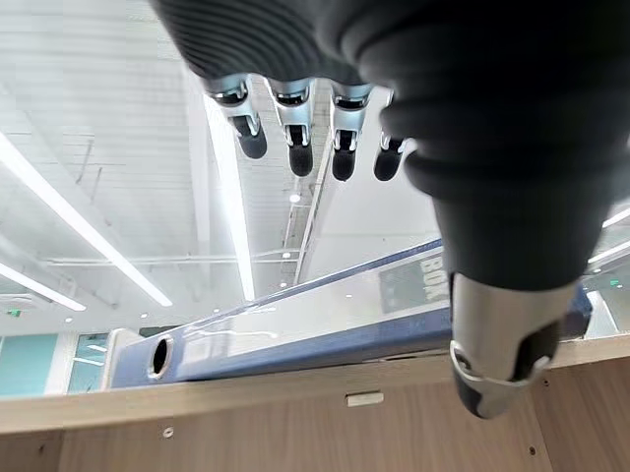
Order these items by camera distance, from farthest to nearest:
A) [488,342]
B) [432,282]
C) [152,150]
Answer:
[152,150], [432,282], [488,342]

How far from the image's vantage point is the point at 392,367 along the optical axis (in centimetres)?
18.6

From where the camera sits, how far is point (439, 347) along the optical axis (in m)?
0.132

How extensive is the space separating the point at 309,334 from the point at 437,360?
0.093 metres

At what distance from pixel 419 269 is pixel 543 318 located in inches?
2.74

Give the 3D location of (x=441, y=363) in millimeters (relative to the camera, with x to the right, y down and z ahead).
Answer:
(75, 69, 194)

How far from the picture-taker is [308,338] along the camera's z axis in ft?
0.498

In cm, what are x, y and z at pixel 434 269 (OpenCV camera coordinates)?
(4.8, 0.7, 13.1)

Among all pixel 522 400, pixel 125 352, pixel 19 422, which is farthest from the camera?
pixel 522 400

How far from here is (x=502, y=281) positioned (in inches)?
2.54

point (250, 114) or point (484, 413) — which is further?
point (250, 114)

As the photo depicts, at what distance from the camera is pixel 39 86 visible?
63.27 inches

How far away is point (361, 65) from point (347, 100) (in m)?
0.085

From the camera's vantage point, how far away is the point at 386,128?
0.228 ft

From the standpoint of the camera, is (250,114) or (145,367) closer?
(250,114)

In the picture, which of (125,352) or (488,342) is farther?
(125,352)

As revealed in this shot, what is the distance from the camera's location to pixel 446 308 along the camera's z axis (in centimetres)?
12.2

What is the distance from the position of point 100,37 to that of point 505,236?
80.73 inches

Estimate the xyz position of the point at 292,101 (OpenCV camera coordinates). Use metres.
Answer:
(-0.014, -0.071, 0.143)

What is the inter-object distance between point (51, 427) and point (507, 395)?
7.87 inches

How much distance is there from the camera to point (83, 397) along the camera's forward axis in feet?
0.522

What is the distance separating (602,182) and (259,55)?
0.077m

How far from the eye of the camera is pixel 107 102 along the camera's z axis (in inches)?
68.40
